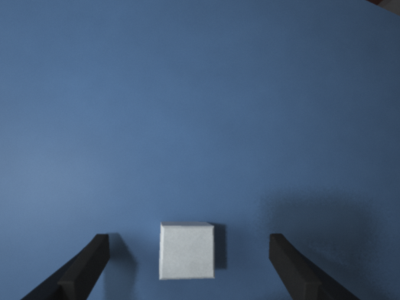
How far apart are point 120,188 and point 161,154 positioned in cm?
3.5

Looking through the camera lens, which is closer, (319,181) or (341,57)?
(319,181)

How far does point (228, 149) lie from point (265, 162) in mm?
30

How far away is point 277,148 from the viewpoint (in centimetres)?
16.4

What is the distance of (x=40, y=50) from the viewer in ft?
0.466

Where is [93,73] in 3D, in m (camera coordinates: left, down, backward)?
(0.079, -0.057, -0.147)

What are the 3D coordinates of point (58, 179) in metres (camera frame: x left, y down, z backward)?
(0.091, 0.019, -0.126)

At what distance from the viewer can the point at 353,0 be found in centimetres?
22.0

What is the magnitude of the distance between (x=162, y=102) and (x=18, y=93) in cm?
9.8

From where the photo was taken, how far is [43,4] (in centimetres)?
15.0

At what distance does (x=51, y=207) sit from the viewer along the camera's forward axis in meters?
0.122

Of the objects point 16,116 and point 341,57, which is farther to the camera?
point 341,57

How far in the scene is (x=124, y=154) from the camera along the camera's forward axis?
13.8 cm

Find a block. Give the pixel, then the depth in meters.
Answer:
[187, 250], 0.111 meters

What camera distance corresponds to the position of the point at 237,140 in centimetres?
15.8

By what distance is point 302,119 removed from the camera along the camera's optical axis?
0.174 m

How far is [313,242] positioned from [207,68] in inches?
5.94
